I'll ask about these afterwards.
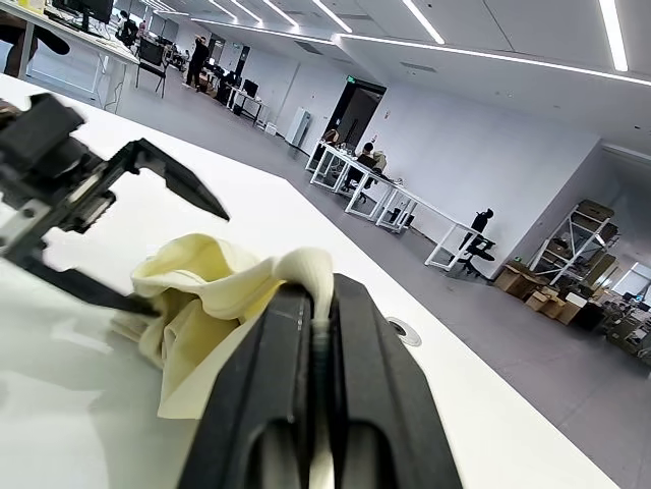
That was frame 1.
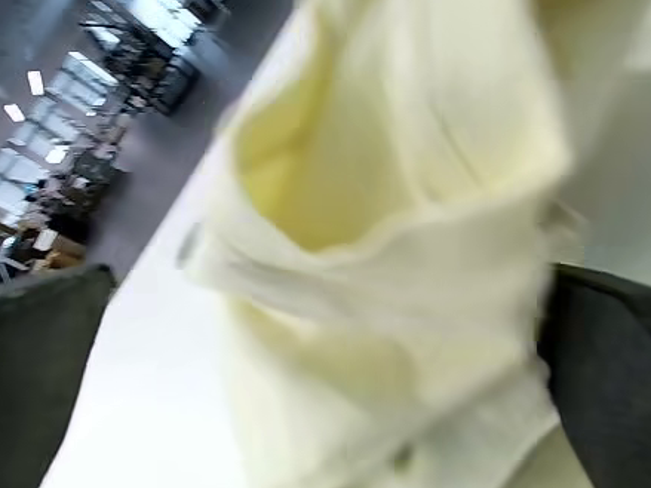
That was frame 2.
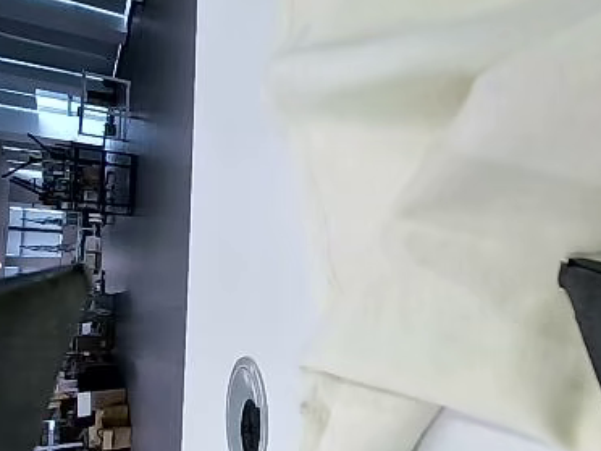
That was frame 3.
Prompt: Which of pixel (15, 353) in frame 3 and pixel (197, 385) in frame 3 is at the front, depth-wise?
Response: pixel (15, 353) in frame 3

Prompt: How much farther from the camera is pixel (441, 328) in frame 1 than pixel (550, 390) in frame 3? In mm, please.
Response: 459 millimetres

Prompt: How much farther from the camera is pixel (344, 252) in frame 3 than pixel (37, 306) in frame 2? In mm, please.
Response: 118 millimetres

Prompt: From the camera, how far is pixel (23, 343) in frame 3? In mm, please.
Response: 79 millimetres

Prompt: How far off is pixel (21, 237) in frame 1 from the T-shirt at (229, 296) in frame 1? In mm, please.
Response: 134 millimetres

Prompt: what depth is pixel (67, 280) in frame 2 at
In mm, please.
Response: 85 millimetres

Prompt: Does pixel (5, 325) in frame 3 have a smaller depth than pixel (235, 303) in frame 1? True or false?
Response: true

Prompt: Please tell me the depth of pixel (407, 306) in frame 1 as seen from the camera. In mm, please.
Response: 570 millimetres

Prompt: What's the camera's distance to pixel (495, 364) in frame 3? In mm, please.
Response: 111 millimetres

